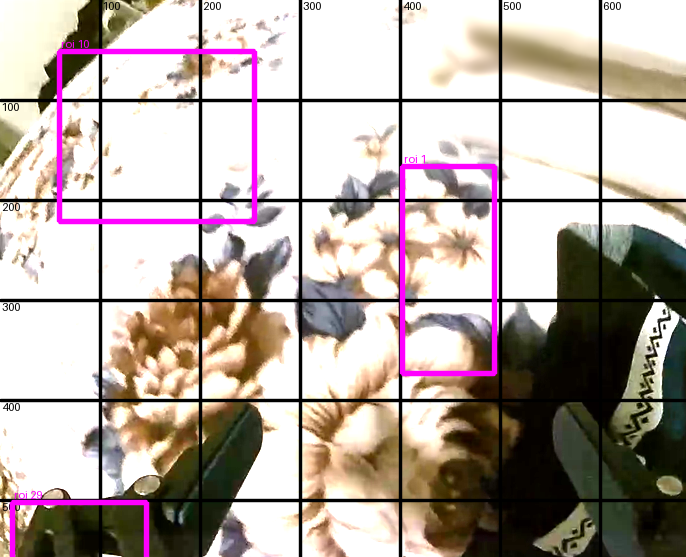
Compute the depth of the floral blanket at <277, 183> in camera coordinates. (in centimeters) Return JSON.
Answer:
{"value_cm": 25.3}
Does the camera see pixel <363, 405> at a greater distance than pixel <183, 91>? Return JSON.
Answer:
{"value": false}
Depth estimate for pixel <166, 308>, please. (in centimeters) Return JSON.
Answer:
{"value_cm": 23.0}
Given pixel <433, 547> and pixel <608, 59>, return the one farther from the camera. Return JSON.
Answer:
{"value": "pixel <608, 59>"}
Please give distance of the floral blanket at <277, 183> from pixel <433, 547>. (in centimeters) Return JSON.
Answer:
{"value_cm": 23.5}
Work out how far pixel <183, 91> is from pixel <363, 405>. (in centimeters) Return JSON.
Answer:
{"value_cm": 36.4}
